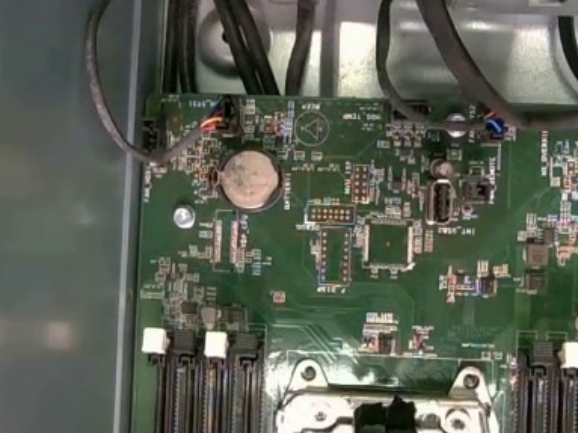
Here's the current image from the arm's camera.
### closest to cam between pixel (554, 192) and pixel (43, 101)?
pixel (43, 101)

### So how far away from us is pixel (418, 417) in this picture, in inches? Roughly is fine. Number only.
8

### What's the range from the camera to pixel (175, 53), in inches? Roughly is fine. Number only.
9

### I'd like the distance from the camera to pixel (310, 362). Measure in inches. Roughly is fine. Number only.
8

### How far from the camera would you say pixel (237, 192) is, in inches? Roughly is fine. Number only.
8

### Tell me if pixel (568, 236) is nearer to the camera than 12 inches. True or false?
True.

